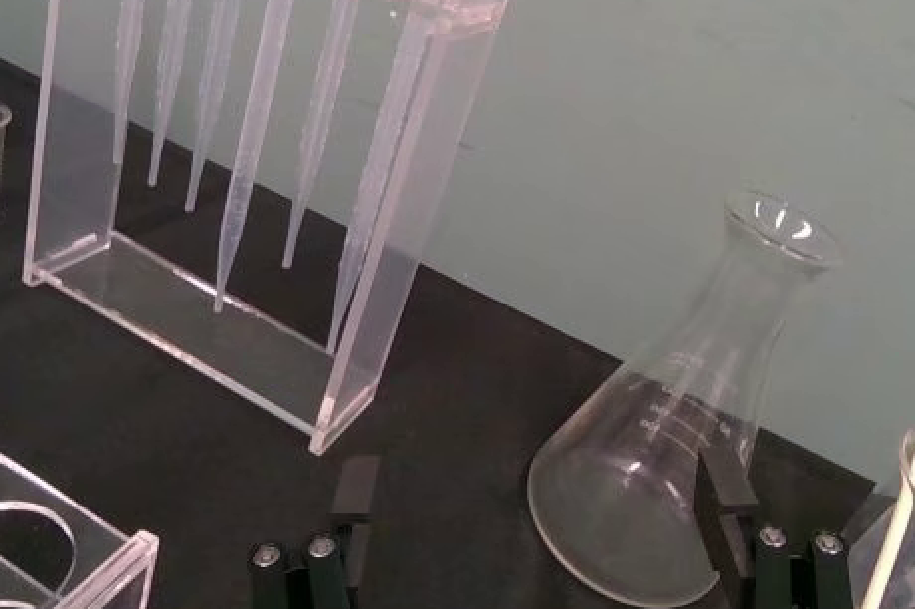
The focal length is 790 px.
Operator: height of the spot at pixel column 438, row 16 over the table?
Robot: 0.175 meters
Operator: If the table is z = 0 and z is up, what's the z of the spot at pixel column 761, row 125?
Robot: 0.090 meters
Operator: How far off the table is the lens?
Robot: 0.232 meters
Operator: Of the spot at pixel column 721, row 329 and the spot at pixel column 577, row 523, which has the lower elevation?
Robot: the spot at pixel column 577, row 523
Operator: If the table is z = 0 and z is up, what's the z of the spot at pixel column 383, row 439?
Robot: 0.000 meters
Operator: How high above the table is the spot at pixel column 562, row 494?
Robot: 0.024 meters
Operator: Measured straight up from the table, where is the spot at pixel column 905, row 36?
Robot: 0.191 meters
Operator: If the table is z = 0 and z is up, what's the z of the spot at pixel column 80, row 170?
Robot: 0.052 meters
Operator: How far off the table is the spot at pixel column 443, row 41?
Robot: 0.169 meters
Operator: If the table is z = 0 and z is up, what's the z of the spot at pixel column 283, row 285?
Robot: 0.000 meters
